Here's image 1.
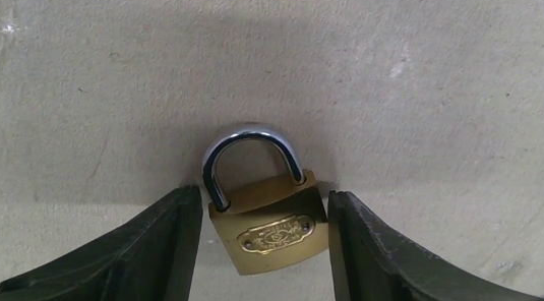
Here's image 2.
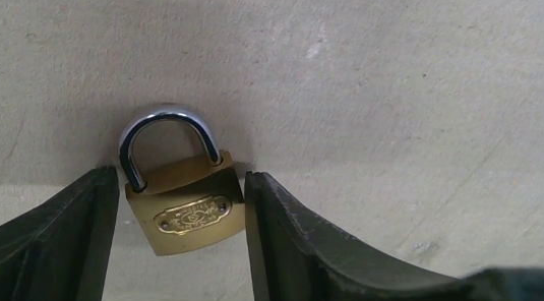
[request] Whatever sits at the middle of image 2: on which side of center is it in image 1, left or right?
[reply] Right.
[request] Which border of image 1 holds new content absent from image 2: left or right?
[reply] Left.
